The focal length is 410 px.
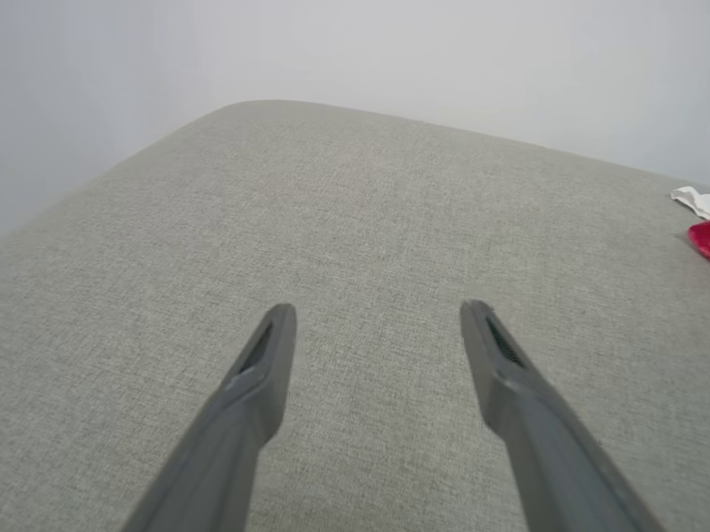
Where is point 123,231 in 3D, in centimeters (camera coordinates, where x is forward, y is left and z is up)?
(29.2, 15.8, 2.3)

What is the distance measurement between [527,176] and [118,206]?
0.34 metres

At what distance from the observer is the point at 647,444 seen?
0.606 ft

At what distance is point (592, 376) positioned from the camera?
0.21m

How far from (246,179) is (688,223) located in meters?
0.36

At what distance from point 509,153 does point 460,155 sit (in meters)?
0.06

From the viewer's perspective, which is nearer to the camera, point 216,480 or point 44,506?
point 216,480

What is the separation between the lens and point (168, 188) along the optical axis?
0.34 metres

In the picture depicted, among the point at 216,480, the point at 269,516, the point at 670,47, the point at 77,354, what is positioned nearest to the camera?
the point at 216,480

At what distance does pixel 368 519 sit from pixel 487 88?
558 mm

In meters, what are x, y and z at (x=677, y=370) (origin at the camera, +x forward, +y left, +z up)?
(0.210, -0.172, -0.056)

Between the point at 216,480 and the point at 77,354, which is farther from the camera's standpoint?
the point at 77,354

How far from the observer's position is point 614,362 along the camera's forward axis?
213 millimetres

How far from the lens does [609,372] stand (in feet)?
0.69

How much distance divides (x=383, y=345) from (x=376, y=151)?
8.92 inches

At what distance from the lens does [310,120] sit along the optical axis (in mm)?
459

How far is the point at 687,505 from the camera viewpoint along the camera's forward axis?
0.554 ft

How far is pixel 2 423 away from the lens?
0.19 metres

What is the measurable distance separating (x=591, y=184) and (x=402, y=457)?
307mm

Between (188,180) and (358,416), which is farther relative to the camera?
(188,180)

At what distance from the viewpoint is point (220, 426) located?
71 millimetres

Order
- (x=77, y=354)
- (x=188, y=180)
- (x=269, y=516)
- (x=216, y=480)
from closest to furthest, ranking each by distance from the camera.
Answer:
(x=216, y=480), (x=269, y=516), (x=77, y=354), (x=188, y=180)

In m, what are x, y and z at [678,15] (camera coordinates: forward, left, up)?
(0.452, -0.387, 0.301)
